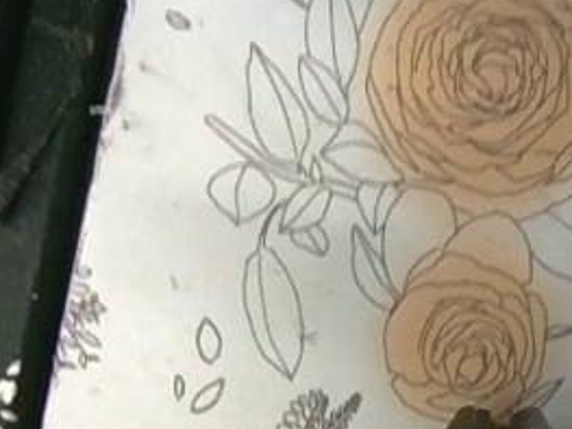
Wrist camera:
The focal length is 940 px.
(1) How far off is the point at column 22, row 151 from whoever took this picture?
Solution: About 15cm
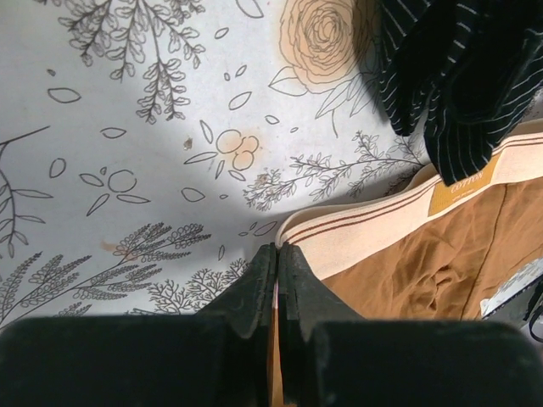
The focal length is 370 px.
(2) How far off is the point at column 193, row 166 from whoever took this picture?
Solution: About 12cm
